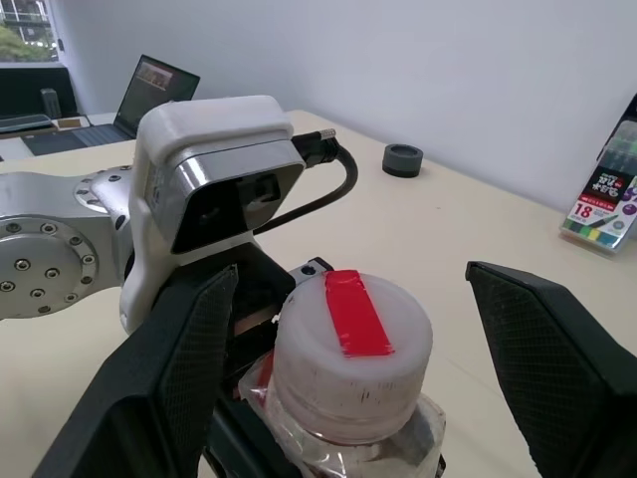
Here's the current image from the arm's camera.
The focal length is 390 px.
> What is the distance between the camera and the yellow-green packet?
I can't see the yellow-green packet here.
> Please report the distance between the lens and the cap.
It's 9.6 cm away.
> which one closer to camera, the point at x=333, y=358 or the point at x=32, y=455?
The point at x=333, y=358 is closer to the camera.
